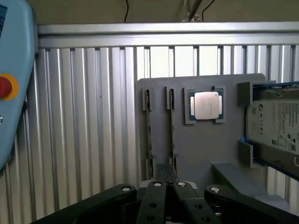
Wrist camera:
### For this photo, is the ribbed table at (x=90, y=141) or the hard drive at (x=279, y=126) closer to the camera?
hard drive

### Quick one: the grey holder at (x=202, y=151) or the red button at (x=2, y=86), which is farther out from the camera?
grey holder

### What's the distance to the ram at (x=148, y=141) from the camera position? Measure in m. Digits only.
0.306

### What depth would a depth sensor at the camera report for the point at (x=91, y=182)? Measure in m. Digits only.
0.322

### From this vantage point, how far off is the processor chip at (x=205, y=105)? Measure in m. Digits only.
0.296

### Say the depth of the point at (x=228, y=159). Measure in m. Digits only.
0.316

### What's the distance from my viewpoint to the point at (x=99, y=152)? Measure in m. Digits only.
0.319

